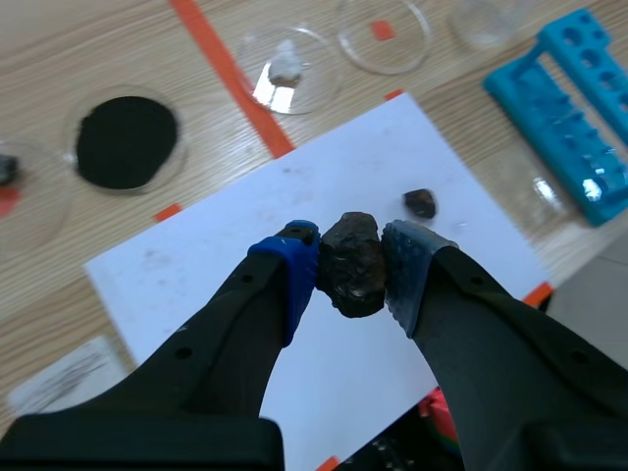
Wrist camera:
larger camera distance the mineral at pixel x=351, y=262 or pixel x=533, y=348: The mineral at pixel x=351, y=262
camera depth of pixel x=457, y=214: 31.9 cm
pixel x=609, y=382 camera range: 6.6 cm
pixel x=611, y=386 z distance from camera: 6.5 cm
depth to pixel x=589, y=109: 36.9 cm
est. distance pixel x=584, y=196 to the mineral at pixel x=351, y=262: 29.9 cm
